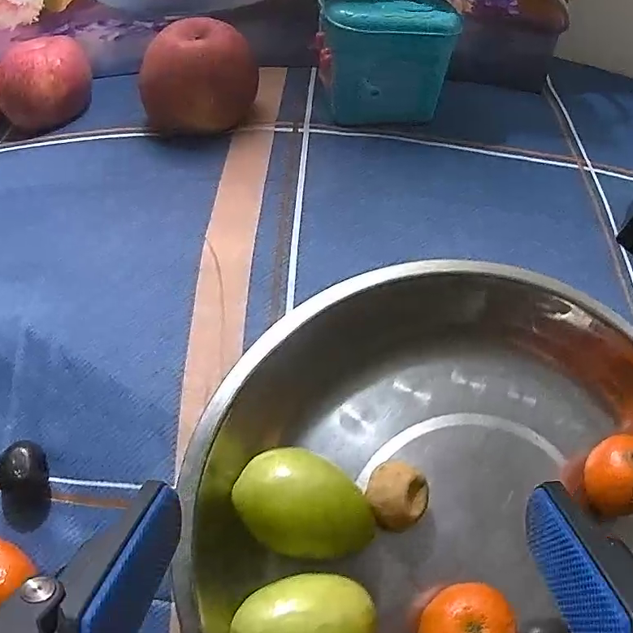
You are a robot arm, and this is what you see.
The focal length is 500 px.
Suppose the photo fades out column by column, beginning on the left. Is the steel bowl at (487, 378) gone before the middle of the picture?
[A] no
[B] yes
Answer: [A] no
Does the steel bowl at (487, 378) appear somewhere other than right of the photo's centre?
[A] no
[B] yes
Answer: [A] no
